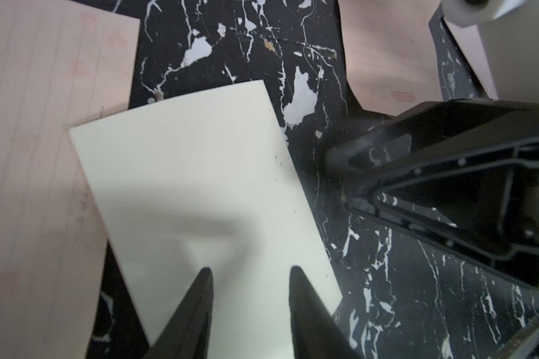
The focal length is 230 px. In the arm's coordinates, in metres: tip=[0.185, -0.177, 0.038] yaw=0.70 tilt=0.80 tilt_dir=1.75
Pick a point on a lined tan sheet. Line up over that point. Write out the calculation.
Lined tan sheet: at (33, 56)
Spot straight below the gripper: (228, 262)
Offset right in the image ≈ -0.090 m
Offset up in the image ≈ 0.087 m
Image right, in the arm's axes = (cos(yaw), sin(yaw)) = (cos(0.70), sin(0.70)) = (0.765, 0.644)
Image up, in the arm's axes = (-sin(yaw), cos(yaw)) = (-0.644, 0.765)
Move = offset right × image right + offset up × image up = -0.090 × (0.765, 0.644) + 0.087 × (-0.644, 0.765) = (-0.125, 0.009) m
New position = tip + move = (0.185, -0.177) + (-0.125, 0.009) = (0.060, -0.168) m
Distance to move = √((-0.125)² + 0.009²) = 0.125 m
Lined up before moving (within 0.02 m)? 0.125 ≥ 0.02, so no
